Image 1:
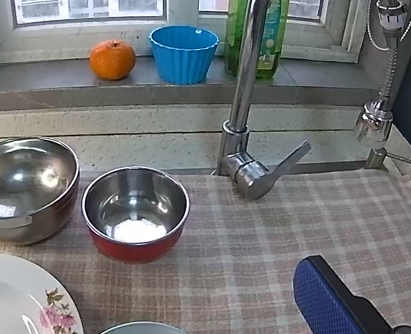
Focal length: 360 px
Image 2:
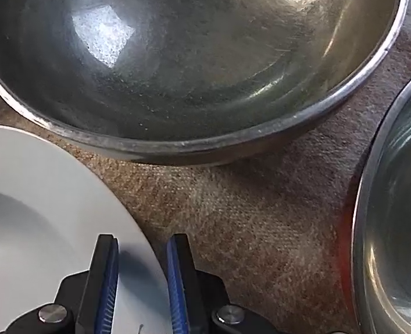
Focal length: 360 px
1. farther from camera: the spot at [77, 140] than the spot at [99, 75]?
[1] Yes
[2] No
2
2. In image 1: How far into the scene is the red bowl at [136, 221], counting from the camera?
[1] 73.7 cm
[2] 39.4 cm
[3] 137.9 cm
2
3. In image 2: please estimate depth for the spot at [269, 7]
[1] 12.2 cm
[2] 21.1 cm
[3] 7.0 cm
1
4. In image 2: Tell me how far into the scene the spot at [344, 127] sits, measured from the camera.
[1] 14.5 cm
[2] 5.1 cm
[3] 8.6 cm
1
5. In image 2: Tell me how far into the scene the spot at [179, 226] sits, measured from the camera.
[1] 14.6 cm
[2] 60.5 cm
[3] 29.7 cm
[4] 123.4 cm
1
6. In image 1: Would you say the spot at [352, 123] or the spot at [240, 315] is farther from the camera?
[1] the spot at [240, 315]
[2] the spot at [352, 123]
2
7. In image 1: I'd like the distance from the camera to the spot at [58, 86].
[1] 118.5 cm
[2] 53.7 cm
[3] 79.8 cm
2
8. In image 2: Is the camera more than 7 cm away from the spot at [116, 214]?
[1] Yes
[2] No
1
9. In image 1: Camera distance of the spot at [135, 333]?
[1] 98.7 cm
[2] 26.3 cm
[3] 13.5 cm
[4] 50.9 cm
2
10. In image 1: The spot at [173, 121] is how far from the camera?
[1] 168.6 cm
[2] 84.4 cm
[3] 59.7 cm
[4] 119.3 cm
3
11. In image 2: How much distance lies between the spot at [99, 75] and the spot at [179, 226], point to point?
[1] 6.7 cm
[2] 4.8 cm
1
